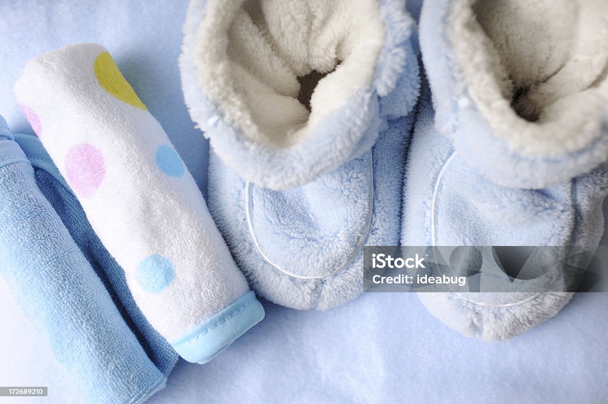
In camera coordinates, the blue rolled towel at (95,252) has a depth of 25 centimetres.
